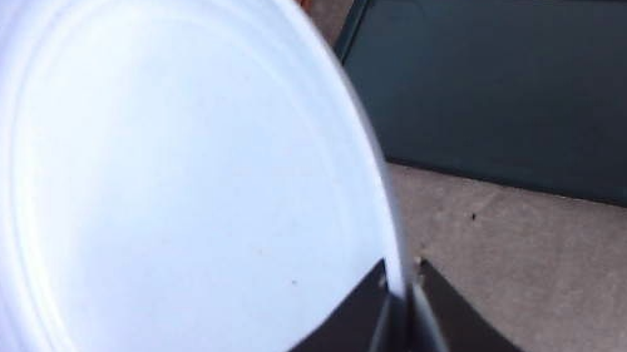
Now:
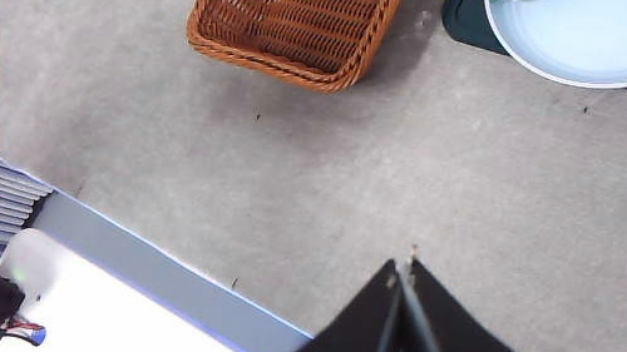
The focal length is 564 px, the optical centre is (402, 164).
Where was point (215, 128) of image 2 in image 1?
hidden
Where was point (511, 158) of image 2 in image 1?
hidden
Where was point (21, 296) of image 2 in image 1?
out of view
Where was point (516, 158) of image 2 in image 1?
hidden
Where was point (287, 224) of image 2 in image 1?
out of view
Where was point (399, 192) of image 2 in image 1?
hidden
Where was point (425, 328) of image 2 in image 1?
on the gripper
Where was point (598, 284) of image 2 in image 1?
out of view
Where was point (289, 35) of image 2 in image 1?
hidden
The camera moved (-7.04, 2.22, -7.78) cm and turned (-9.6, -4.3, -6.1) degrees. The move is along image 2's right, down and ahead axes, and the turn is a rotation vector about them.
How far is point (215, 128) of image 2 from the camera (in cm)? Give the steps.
Same point in image 1: hidden, so can't triangulate
Depth by eye ≈ 55.6 cm
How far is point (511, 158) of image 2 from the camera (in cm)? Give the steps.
Same point in image 1: hidden, so can't triangulate
Depth by eye ≈ 45.2 cm
